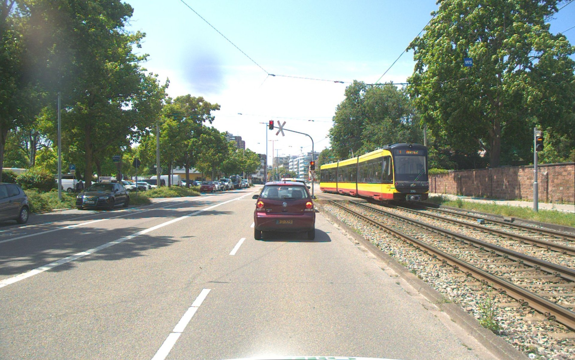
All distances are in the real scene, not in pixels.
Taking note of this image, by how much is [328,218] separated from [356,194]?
21.0 meters

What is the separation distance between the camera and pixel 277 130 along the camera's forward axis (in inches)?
1634

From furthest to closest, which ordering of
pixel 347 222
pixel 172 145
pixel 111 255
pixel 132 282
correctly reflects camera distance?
pixel 172 145
pixel 347 222
pixel 111 255
pixel 132 282

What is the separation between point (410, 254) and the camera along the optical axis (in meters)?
10.5

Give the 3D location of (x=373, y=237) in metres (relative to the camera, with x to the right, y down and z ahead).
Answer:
(2.24, 1.60, 13.41)

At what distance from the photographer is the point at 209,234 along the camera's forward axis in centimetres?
1373

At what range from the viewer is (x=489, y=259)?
10030 millimetres

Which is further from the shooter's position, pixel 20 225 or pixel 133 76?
pixel 133 76

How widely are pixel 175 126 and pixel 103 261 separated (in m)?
43.5

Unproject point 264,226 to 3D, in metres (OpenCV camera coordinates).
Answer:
(-0.70, 1.20, 12.16)

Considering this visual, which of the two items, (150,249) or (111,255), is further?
(150,249)

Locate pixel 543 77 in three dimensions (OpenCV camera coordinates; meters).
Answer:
(18.66, -7.03, 35.98)

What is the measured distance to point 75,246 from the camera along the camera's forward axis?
36.4 ft

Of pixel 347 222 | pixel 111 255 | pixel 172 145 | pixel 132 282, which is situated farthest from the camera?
pixel 172 145

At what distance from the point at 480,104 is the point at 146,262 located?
2735cm

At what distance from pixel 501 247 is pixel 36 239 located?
11721 millimetres

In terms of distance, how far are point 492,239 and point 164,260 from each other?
870 centimetres

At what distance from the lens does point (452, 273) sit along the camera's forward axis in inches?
326

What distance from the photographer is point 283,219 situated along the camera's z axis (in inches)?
478

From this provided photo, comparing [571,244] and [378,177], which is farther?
[378,177]

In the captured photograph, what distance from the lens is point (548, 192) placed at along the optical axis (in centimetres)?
2681

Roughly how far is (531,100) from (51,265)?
2882 cm

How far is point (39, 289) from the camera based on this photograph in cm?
680
